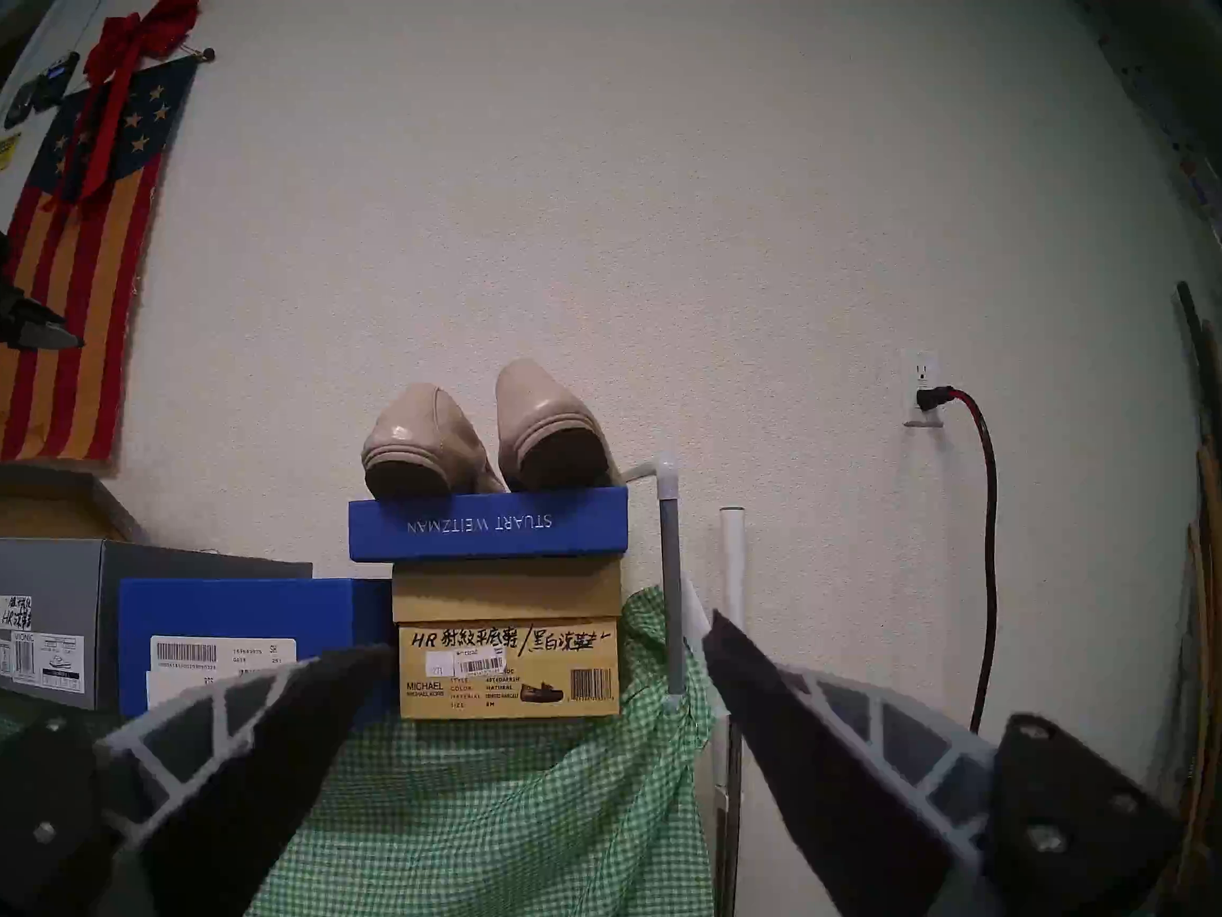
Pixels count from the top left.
I'm about to grab the blue box near (530, 521). How wide is it? 1.4 inches.
How long do you think the blue box near (530, 521) is? 6.5 inches.
Distance, the tan box near (501, 639) to the blue box near (530, 521)? 3.3 inches.
Find the distance between the blue box near (530, 521) and the camera. 11.5 inches.
